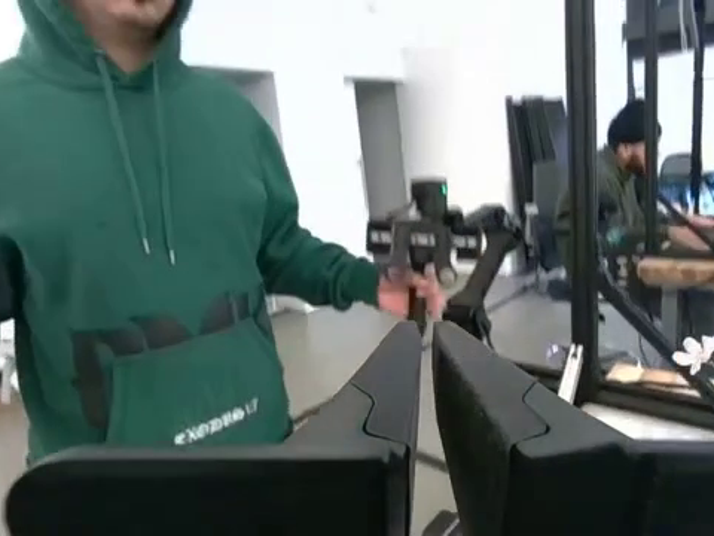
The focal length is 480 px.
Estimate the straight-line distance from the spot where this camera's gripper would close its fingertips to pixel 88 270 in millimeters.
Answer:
555

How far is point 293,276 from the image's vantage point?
0.75m

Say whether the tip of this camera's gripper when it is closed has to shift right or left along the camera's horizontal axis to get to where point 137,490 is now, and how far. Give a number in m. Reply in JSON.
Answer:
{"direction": "left", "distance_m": 0.033}

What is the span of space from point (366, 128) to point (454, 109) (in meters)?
0.76

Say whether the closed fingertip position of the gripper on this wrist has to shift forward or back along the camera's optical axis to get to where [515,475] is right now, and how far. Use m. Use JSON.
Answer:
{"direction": "back", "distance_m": 0.049}

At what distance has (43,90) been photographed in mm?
573

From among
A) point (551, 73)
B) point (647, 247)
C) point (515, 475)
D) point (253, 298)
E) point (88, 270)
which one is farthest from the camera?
point (551, 73)

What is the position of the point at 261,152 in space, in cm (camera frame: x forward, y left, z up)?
(70.7, 13.7, 16.6)

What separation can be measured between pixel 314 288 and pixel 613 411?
1.696 ft

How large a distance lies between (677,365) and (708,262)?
2.981 ft

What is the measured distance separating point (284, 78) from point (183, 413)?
131.30 inches

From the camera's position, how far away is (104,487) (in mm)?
35

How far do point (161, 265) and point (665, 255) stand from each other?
62.29 inches

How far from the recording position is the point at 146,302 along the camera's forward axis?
1.931 ft

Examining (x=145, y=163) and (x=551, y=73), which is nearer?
(x=145, y=163)

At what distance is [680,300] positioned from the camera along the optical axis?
154.3 cm

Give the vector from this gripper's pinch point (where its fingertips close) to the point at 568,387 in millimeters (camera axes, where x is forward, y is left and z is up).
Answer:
(663, -328, -177)

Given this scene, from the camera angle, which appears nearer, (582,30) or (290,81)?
(582,30)

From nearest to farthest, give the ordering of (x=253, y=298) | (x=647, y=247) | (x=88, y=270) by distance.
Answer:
(x=88, y=270), (x=253, y=298), (x=647, y=247)

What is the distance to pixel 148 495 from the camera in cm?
3.5

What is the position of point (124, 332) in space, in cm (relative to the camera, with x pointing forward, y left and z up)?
(58.2, 27.0, -7.5)

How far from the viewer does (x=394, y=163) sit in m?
4.16

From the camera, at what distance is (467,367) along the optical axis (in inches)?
3.17

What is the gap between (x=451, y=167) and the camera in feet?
13.27

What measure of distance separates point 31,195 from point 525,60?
3814 mm

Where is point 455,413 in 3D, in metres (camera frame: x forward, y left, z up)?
(0.083, -0.017, -0.025)

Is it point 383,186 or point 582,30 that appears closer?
point 582,30
